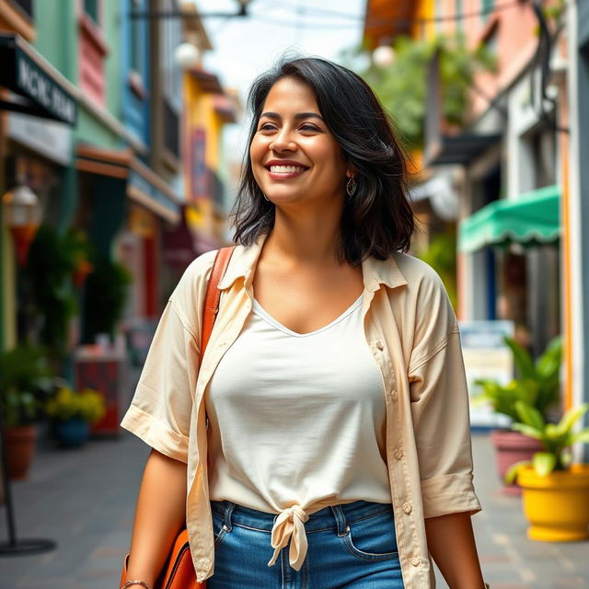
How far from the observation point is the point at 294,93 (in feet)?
8.11

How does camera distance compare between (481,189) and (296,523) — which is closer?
(296,523)

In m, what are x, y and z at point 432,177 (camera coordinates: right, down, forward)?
(2.37, -2.02, 19.20)

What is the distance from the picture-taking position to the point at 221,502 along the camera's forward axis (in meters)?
2.44

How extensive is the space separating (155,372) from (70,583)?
348 centimetres

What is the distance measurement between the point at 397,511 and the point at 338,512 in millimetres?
124

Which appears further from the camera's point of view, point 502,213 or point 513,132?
point 513,132

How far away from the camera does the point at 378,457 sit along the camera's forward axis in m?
2.37

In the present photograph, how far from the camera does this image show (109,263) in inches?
556

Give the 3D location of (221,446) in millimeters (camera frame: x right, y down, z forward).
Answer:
(-161, 336, 2457)

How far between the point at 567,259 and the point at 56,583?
15.5 ft

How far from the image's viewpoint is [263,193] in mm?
2648

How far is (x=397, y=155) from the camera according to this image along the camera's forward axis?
2580 mm

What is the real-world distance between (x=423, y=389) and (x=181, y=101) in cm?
2442

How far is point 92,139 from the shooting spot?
46.6ft

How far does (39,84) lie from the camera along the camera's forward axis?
6984 millimetres

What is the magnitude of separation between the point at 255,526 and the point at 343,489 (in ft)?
0.69

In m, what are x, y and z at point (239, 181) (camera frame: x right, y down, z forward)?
(-0.14, -0.28, 2.80)

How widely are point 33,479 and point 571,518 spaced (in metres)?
4.70

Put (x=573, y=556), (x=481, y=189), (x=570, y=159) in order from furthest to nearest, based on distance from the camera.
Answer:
(x=481, y=189)
(x=570, y=159)
(x=573, y=556)

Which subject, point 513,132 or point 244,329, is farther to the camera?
point 513,132

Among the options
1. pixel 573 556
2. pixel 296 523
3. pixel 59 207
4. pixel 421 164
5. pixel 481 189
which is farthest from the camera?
pixel 421 164

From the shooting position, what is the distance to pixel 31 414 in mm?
9289
